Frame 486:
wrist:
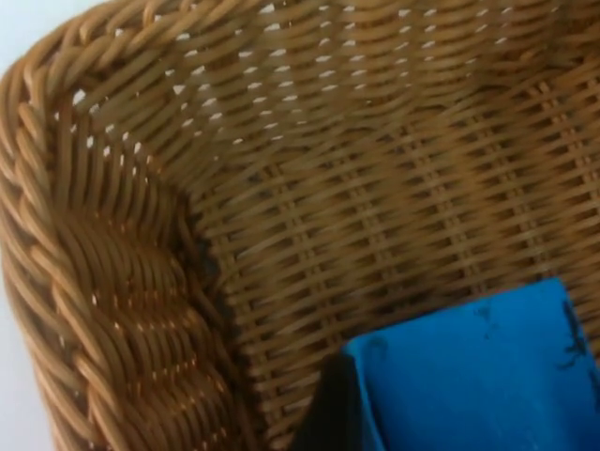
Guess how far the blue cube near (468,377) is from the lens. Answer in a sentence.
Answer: The depth is 12.2cm.
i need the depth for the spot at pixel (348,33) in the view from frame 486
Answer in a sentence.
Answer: I'd say 15.8cm.
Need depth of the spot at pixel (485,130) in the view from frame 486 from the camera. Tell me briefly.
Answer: 19.1cm.
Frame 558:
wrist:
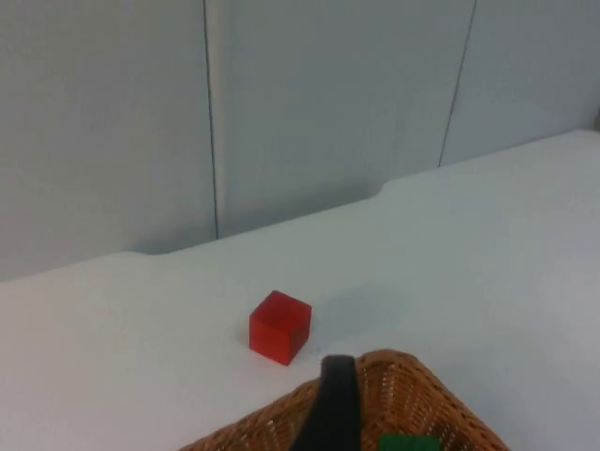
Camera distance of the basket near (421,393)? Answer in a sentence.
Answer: That's 51.7cm.
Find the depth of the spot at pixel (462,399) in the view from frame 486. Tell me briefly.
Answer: Approximately 12.1cm.
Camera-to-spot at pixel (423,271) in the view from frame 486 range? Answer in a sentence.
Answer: I'd say 18.0cm.
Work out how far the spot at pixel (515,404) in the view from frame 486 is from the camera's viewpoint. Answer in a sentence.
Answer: I'd estimate 12.1cm.
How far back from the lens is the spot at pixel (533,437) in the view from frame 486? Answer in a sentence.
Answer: The camera is 11.9cm from the spot at pixel (533,437) in the view from frame 486.
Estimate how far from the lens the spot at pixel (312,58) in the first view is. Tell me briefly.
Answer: 16.1cm from the camera.
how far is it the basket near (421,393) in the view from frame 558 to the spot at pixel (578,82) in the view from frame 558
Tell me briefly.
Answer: About 78.9cm.
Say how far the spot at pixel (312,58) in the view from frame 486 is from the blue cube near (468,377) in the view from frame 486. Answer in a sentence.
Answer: I get 9.4cm.
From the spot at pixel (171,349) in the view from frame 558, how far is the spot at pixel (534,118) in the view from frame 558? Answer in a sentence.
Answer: The distance is about 78.0cm.
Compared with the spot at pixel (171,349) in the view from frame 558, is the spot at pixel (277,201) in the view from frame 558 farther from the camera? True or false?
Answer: true
